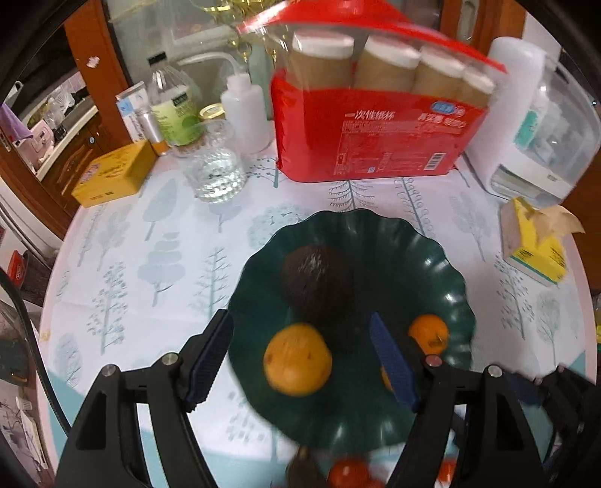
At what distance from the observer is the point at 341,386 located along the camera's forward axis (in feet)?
0.589

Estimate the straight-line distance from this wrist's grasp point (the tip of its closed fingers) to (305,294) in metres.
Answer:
0.040

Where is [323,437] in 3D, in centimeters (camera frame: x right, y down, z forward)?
(2.1, 15.2, 14.8)

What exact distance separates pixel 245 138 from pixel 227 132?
6.4cm

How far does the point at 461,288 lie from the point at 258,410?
22.5 centimetres

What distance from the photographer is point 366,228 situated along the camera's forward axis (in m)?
0.239

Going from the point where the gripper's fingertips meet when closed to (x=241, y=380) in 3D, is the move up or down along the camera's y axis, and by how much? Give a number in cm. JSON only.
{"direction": "down", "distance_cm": 7.0}

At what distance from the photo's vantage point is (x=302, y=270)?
0.570 ft

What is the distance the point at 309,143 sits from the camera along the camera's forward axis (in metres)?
0.228

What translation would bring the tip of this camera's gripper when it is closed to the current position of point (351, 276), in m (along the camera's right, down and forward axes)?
(0.044, -0.017, 0.058)

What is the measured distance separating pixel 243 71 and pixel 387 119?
20.3cm

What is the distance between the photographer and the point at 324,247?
0.608 feet

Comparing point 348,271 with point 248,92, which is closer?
point 348,271

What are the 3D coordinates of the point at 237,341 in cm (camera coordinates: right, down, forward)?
(-5.4, 7.5, 18.5)

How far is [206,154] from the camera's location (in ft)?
0.757

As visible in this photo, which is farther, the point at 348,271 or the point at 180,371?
the point at 348,271

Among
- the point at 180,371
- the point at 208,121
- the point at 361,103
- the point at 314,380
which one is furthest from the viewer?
the point at 208,121

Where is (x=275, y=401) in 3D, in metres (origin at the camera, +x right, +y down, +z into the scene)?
(-0.020, 0.124, 0.166)

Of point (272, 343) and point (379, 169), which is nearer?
point (272, 343)

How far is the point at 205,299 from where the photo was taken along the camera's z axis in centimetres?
22.7

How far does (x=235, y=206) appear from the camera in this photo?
0.284 metres

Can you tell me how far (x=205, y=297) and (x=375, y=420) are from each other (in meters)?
0.208

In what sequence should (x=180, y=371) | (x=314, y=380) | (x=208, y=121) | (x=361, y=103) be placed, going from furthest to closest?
1. (x=208, y=121)
2. (x=361, y=103)
3. (x=314, y=380)
4. (x=180, y=371)

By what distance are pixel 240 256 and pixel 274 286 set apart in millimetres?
60

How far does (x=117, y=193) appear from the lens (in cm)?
30.3

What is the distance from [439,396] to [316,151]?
0.247 meters

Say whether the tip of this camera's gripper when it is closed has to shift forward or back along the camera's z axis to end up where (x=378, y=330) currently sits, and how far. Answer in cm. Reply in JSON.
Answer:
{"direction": "back", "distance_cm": 2.7}
